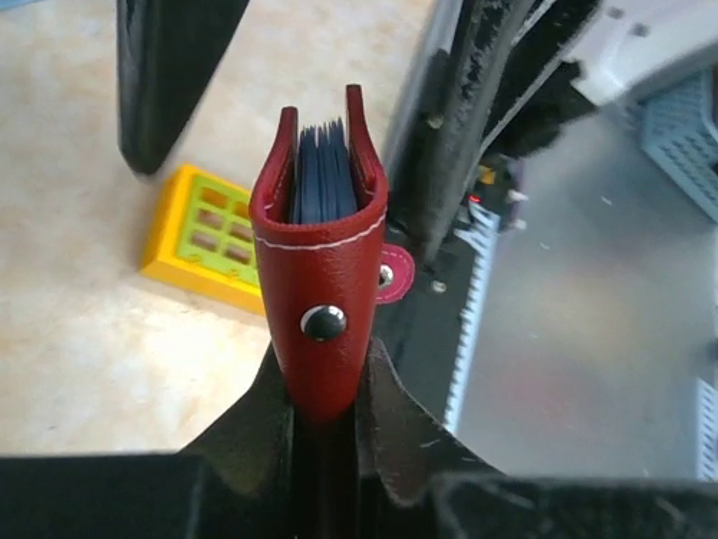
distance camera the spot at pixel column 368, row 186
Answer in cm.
10.2 cm

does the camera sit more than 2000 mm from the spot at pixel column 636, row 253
No

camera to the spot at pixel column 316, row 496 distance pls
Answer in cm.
11.1 cm

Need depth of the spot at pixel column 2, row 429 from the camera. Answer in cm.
29.7 cm

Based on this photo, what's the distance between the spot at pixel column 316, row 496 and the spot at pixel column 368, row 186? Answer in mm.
56 mm

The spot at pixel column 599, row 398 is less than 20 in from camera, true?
No

